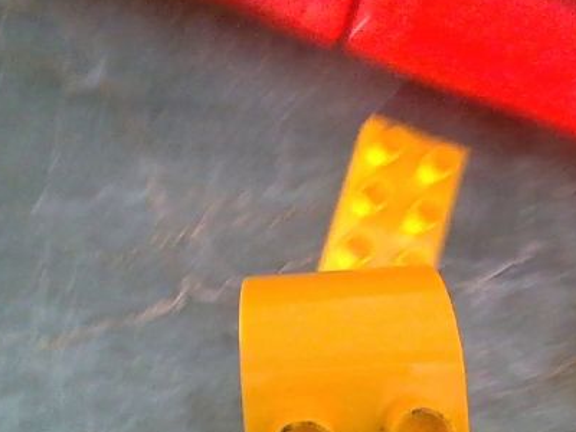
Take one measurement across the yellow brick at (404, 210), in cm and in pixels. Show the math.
Real size ≈ 3.2 cm
Endpoints: (342, 191), (447, 223)
Apparent size = √((447 − 342)² + (223 − 191)²) = 110 px
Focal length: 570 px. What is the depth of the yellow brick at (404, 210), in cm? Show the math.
Distance from the camera = focal length × real size ÷ apparent size = 570 × 3.2 ÷ 110 = 16.6 cm
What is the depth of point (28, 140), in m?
0.156
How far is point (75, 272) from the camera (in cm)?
15.5
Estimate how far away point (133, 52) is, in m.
0.165
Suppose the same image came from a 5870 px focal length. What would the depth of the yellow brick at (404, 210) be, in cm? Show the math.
Distance from the camera = focal length × real size ÷ apparent size = 5870 × 3.2 ÷ 110 = 170.8 cm
